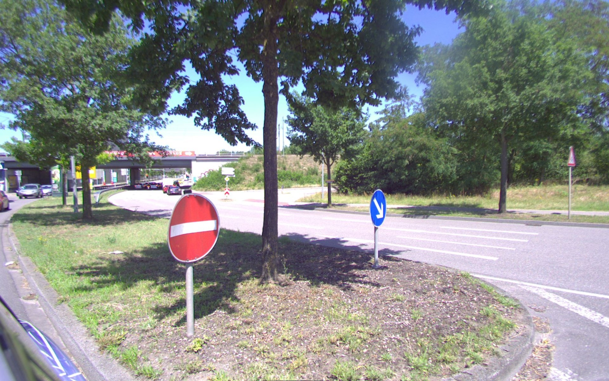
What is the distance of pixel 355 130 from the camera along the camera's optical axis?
70.3 feet

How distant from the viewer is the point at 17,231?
9.90 meters

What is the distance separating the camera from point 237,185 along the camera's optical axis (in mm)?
56806

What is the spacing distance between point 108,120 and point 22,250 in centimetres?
503

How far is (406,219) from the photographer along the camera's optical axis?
14414mm

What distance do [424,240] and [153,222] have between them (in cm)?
969

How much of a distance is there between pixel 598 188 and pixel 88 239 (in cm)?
2677

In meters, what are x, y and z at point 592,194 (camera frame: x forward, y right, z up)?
(18.52, 17.17, -0.30)

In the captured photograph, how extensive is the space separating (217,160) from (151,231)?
191 feet

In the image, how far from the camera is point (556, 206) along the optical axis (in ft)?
52.7

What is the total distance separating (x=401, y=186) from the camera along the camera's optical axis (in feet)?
97.2

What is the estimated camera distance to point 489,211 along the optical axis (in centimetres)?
1471

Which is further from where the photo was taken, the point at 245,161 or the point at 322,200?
the point at 245,161

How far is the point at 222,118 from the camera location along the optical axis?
6.42 m

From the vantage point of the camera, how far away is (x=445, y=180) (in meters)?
26.6

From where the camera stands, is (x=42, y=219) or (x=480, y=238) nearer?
(x=480, y=238)

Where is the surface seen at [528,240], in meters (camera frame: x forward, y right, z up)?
(8.55, 6.18, -1.33)

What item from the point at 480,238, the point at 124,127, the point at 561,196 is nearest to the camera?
the point at 480,238

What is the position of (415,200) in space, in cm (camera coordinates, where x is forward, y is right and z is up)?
(2250, 822, -78)

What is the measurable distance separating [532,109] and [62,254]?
52.6ft

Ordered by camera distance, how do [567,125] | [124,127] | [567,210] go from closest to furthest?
[124,127] → [567,125] → [567,210]

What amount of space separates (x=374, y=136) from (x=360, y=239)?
22.8m

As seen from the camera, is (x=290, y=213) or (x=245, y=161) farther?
(x=245, y=161)
